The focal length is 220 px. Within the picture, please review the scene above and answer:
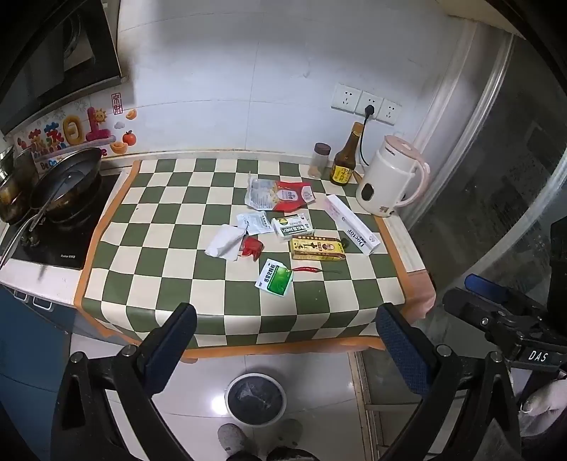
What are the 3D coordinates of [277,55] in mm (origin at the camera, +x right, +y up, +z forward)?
(-29, 534, 458)

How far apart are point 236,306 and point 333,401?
1.015 m

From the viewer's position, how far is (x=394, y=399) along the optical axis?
31.48 inches

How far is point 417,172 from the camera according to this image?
0.584 metres

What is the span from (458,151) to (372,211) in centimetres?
37.5

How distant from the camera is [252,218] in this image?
0.578 m

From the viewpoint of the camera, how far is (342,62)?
48.4 cm

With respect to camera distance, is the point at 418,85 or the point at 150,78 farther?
the point at 418,85

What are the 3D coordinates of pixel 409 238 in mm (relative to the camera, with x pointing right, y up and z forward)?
(415, 11, 661)

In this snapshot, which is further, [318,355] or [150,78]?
[318,355]

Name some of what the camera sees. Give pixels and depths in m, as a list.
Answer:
- green-and-cream checkered counter mat [170, 255]: 0.460 m
- spice jar [321, 161]: 0.706 m
- yellow box [318, 249]: 0.535 m
- white medicine box [292, 229]: 0.558 m
- long white box [353, 224]: 0.579 m
- red chili [307, 270]: 0.512 m

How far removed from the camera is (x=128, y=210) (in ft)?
1.676

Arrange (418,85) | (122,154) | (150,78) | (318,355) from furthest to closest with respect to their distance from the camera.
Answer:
(318,355) → (122,154) → (418,85) → (150,78)

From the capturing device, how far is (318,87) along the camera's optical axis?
0.557 meters

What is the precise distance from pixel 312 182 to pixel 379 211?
24.8cm

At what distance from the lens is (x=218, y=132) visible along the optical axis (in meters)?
0.649

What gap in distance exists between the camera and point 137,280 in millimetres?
402

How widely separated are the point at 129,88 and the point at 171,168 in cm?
34.2
